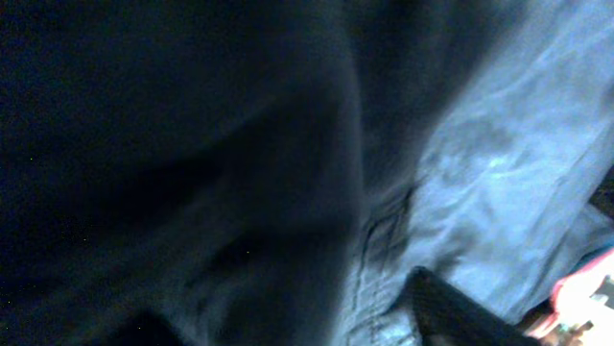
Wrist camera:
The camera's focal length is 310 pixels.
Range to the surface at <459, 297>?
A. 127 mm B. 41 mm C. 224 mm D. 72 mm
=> D
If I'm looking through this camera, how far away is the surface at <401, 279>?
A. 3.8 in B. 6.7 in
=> B
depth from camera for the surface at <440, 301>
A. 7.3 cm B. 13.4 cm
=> A
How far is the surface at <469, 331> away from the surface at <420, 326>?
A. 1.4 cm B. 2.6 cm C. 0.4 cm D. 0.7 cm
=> B
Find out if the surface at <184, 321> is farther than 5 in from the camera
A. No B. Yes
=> A
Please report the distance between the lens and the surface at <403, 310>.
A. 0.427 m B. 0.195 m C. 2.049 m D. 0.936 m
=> B
